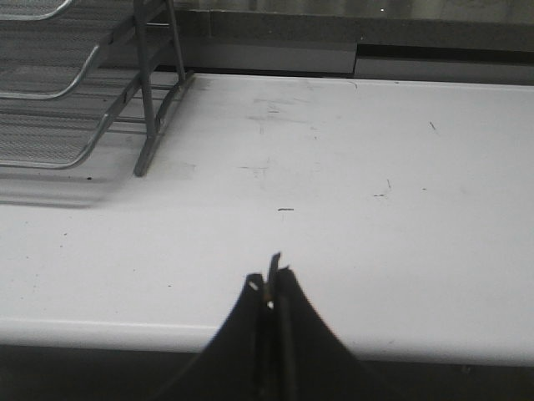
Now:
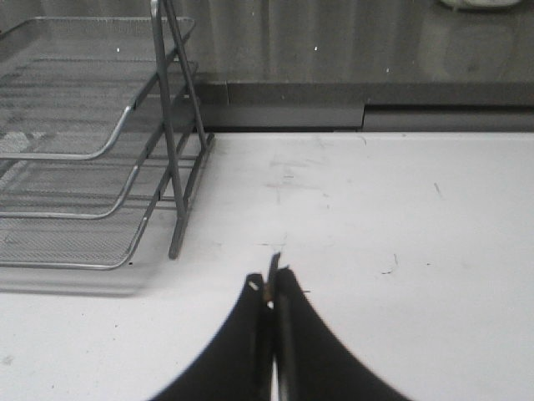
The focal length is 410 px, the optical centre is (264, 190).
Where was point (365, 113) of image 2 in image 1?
[357, 57]
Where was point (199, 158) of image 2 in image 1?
[175, 87]
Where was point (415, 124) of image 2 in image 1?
[410, 70]
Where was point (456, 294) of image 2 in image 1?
[456, 216]
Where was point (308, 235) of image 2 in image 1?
[293, 161]
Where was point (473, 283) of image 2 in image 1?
[474, 207]
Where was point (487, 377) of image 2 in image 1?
[494, 292]
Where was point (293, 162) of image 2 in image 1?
[278, 99]
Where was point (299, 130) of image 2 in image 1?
[286, 73]
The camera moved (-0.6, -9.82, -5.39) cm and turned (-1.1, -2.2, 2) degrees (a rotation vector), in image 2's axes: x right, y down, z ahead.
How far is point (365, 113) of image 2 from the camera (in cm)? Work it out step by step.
Same point in image 1: (357, 57)
Lens distortion: small
Corrected for the turn = (357, 57) rotated by (1.1, 2.2, -2) degrees = (369, 43)
Disparity in y = 43 − 113 = -70 px
Pixels from centre = 43 − 190 = -147 px
Depth = (focal length × move down − pixels from centre × move ahead) / disparity = (410 × (-9.82) − (-147) × (-5.39)) / (-70) = (-4026.2 − 792.33) / (-70) = -4818.53 / (-70) = 68.8 cm
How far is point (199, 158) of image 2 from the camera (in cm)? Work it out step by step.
Same point in image 1: (175, 87)
Lens distortion: small
Corrected for the turn = (175, 87) rotated by (1.1, 2.2, -2) degrees = (187, 82)
Disparity in y = 82 − 158 = -76 px
Pixels from centre = 82 − 190 = -108 px
Depth = (focal length × move down − pixels from centre × move ahead) / disparity = (410 × (-9.82) − (-108) × (-5.39)) / (-76) = (-4026.2 − 582.12) / (-76) = -4608.32 / (-76) = 60.6 cm
